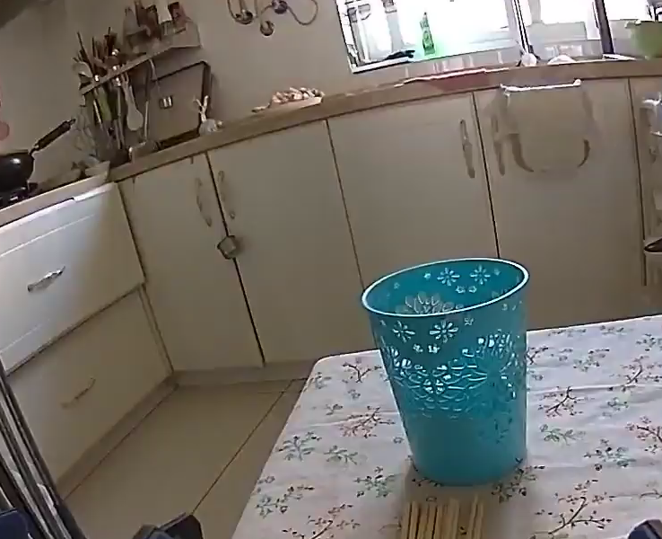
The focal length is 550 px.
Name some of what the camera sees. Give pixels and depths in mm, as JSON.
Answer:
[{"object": "bucket", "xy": [456, 374], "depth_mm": 377}]

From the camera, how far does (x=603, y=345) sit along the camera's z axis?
57.6cm

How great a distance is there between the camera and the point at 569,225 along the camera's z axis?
124.8 cm

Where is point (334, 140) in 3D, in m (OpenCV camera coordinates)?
(0.003, -0.332, 1.395)

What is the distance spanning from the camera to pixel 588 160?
118.5cm

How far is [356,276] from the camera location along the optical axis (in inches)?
58.64

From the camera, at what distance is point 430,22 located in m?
1.762

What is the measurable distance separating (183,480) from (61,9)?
200.7cm

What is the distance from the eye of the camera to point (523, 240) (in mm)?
1302

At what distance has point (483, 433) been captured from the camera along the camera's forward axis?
1.289 ft

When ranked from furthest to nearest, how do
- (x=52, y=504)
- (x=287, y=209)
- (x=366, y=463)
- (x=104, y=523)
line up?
(x=287, y=209) → (x=104, y=523) → (x=52, y=504) → (x=366, y=463)

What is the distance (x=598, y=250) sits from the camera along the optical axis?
1.238 metres

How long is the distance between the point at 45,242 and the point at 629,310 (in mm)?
1532

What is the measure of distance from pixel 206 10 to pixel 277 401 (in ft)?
4.845

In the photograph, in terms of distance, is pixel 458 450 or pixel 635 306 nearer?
pixel 458 450

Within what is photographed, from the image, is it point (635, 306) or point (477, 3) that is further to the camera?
point (477, 3)

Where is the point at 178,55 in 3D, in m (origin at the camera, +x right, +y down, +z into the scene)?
(-0.610, -0.857, 2.006)

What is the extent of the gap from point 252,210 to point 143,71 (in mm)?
933
